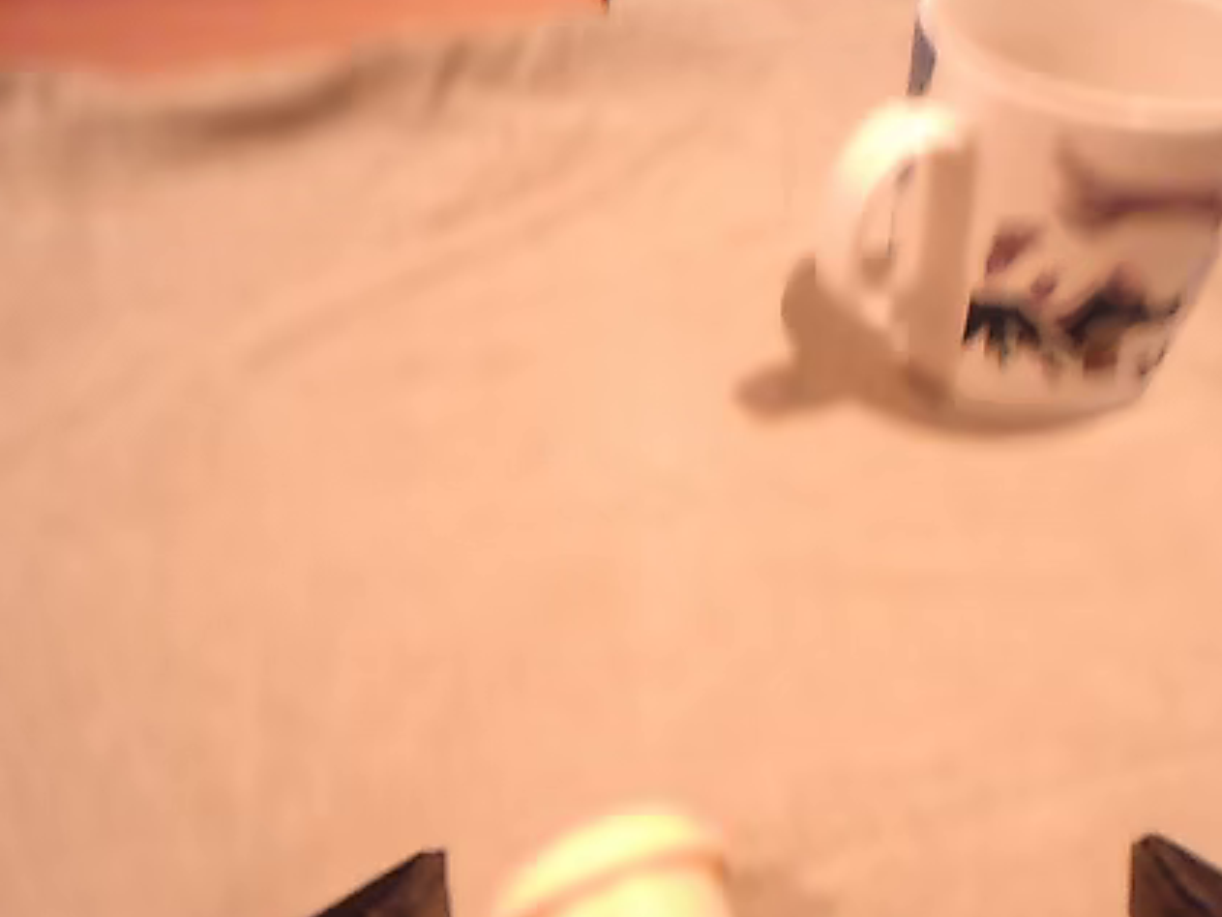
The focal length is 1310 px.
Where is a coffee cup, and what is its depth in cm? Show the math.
Pixel: (1087, 178)
Endpoints: (904, 101), (1218, 258)
Apparent size = sqrt((1218 - 904)^2 + (258 - 101)^2) = 351 px
Real size: about 7.6 cm
Depth = focal length * real size / apparent size = 1310 * 7.6 / 351 = 28.4 cm
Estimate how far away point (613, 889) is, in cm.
17.0
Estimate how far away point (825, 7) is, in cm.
46.6
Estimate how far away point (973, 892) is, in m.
0.209
